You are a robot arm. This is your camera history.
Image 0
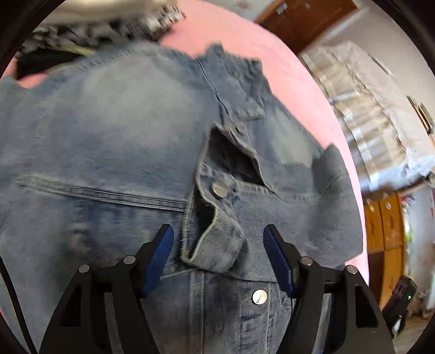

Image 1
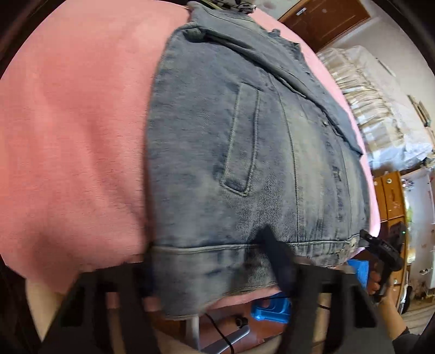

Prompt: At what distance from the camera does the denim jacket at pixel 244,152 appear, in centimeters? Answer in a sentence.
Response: It's 12.3 centimeters away.

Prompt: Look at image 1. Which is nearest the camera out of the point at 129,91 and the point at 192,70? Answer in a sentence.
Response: That would be the point at 129,91.

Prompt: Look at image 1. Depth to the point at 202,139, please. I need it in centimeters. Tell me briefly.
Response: 10.7 centimeters.

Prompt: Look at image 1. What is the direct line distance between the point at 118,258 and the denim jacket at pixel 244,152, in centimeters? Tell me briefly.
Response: About 10.9 centimeters apart.

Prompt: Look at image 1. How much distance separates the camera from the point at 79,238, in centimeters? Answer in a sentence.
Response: The camera is 6.2 centimeters from the point at 79,238.

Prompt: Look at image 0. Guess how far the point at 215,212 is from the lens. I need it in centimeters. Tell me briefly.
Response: Depth: 12.7 centimeters.

